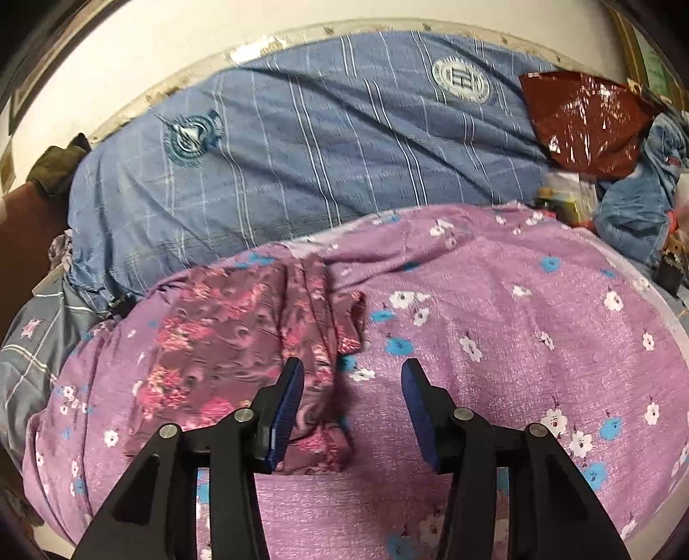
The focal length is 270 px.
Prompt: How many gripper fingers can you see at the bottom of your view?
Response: Two

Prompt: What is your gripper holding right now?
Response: Nothing, it's empty

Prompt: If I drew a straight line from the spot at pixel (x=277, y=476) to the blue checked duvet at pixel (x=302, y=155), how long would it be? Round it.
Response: 44 cm

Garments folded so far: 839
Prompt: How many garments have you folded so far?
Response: I have folded 839 garments so far.

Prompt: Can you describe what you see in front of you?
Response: A folded mauve floral garment lies on a purple flowered cloth, with a blue checked fabric behind it, a shiny reddish-brown bag and other items at the right, and two dark gripper fingers in the foreground.

